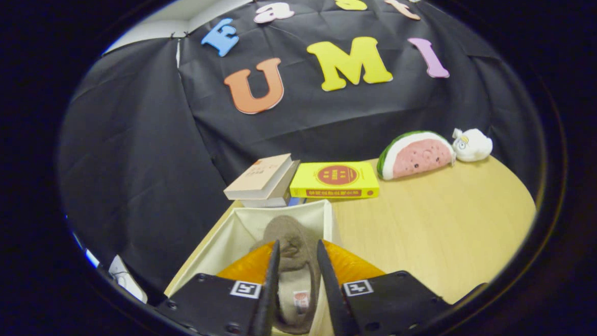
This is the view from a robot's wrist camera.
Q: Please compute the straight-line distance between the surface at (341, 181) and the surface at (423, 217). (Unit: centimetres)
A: 28.4 cm or so.
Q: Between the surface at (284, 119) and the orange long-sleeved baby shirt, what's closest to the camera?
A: I don't see an orange long-sleeved baby shirt.
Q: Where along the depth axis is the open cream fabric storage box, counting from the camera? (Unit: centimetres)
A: 31.0 cm.
